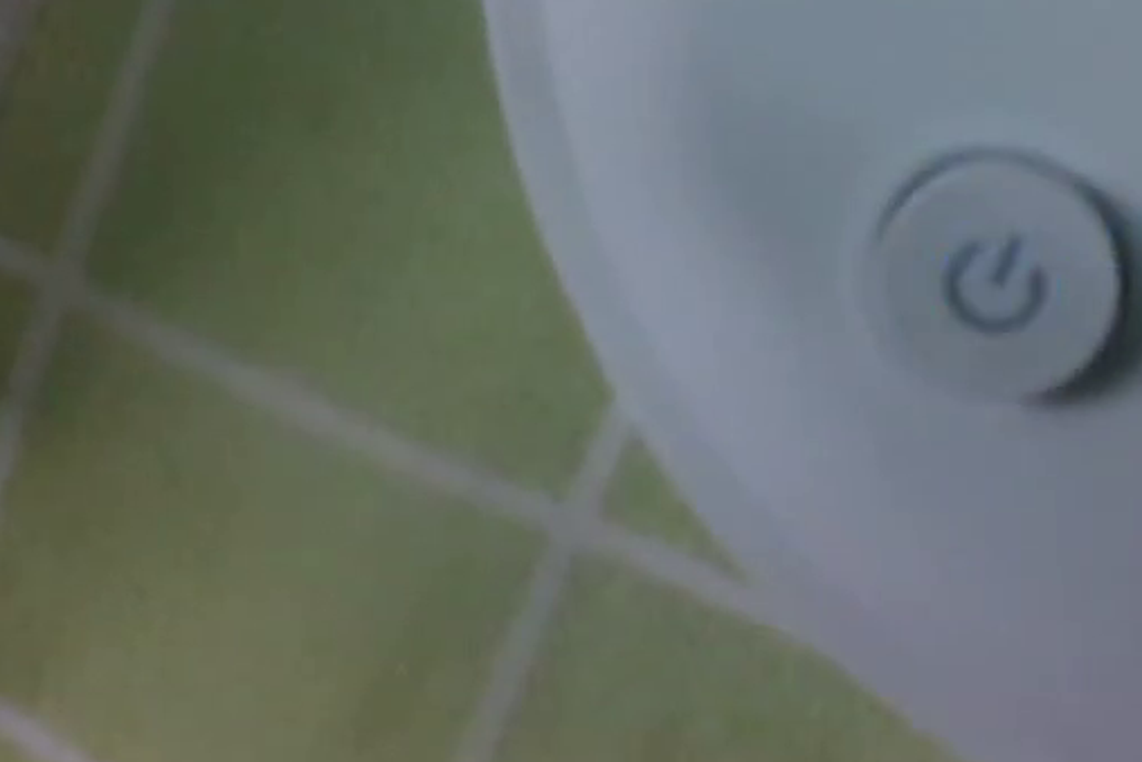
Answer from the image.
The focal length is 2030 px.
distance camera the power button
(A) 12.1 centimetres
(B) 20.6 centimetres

A

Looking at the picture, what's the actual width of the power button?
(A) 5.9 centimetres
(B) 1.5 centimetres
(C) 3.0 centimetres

B

